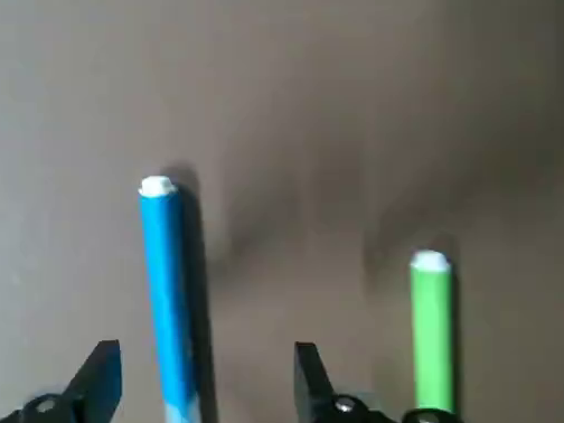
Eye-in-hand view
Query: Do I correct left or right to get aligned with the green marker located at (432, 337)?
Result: right
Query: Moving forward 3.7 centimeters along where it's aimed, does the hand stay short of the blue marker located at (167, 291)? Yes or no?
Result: No.
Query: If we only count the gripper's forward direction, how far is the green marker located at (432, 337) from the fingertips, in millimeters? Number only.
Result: 35
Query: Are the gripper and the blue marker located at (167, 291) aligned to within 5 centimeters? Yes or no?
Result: Yes.
